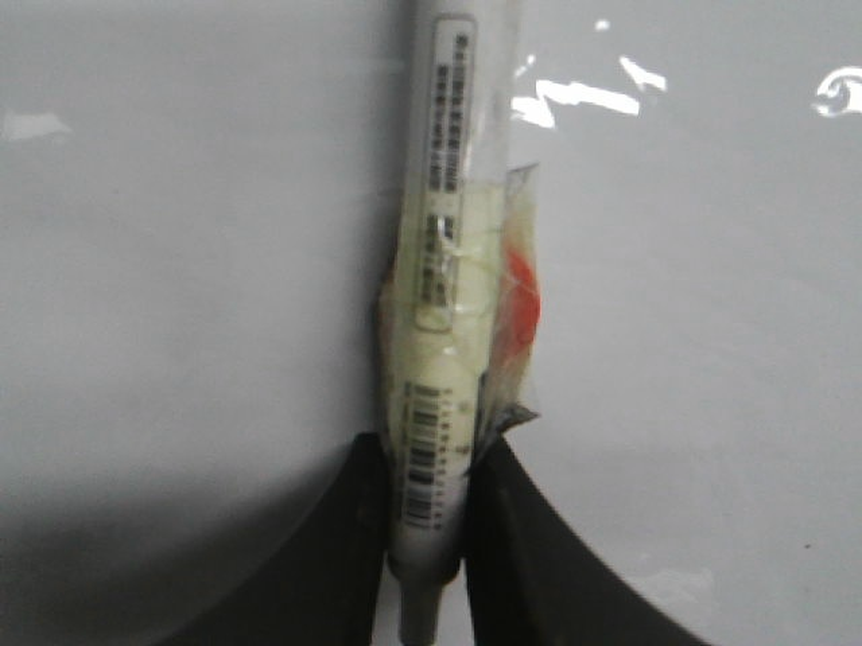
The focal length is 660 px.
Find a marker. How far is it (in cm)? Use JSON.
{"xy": [445, 296], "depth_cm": 9.5}
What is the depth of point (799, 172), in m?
0.124
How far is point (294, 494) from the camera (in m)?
0.134
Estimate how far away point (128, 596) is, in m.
0.136
